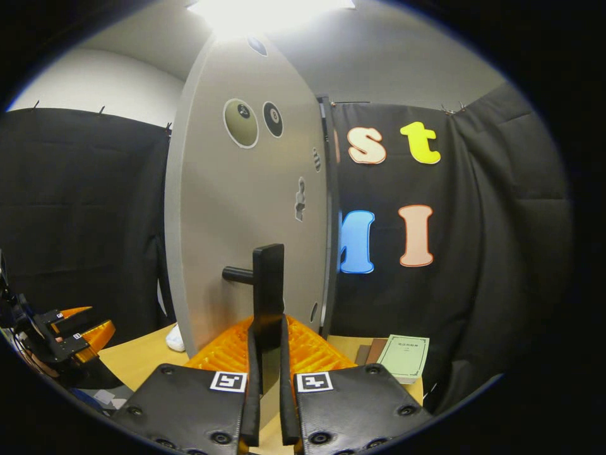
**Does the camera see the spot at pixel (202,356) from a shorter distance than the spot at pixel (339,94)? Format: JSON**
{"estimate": true}

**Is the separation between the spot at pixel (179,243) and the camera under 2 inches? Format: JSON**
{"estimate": false}

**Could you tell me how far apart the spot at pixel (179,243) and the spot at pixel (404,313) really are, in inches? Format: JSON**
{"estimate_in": 37.6}

